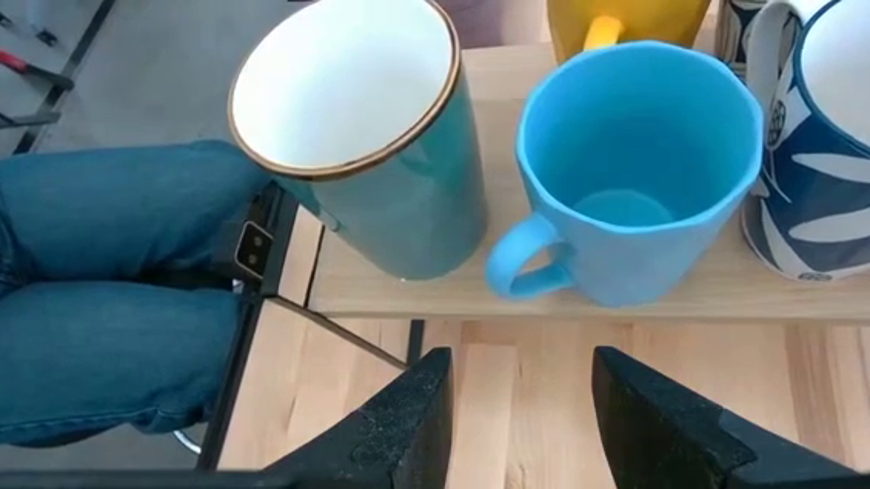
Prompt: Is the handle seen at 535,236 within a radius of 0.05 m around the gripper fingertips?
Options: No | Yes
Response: No

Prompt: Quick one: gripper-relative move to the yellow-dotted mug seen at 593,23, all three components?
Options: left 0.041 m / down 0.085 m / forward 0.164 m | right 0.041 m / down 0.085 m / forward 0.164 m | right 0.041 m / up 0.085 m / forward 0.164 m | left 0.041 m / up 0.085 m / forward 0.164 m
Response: right 0.041 m / up 0.085 m / forward 0.164 m

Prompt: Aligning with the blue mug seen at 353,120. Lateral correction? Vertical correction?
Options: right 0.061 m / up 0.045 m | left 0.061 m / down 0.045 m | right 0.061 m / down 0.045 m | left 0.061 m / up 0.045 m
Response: left 0.061 m / up 0.045 m

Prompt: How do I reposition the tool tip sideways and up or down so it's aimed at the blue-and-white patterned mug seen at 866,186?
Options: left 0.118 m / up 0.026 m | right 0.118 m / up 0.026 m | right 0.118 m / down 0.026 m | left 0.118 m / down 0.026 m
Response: right 0.118 m / up 0.026 m

